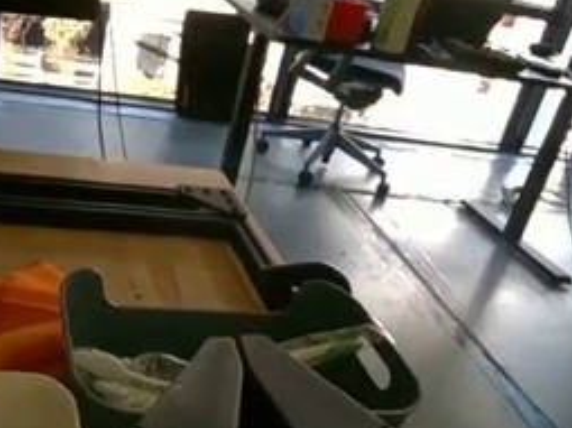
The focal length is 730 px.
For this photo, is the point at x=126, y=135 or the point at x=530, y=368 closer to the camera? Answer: The point at x=530, y=368.
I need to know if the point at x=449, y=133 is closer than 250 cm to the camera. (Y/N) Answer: N.
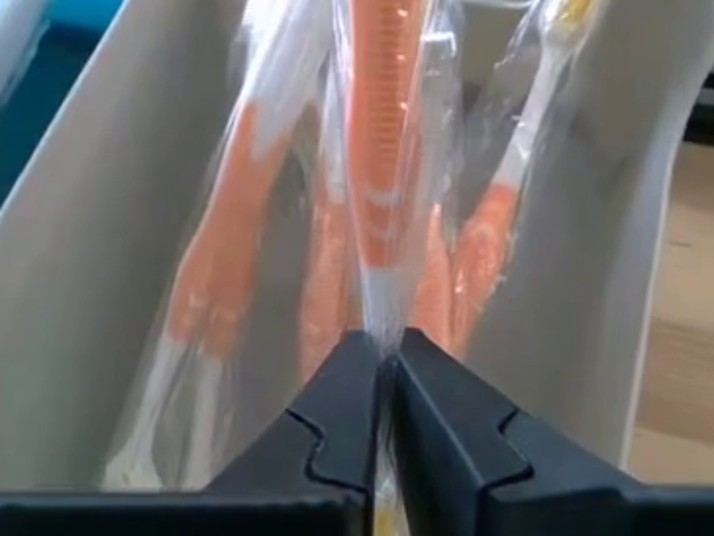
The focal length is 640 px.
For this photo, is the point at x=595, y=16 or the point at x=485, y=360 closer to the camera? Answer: The point at x=595, y=16.
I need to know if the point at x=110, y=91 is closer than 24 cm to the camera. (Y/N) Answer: Y.
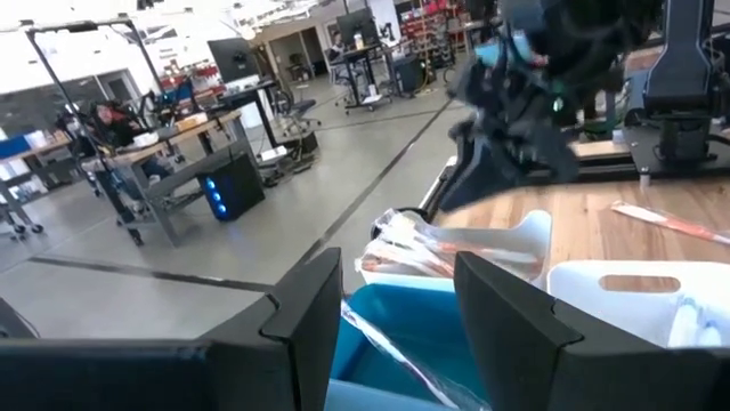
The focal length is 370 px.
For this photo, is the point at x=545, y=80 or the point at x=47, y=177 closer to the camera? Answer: The point at x=545, y=80.
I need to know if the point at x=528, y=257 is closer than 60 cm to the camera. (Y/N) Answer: Y.
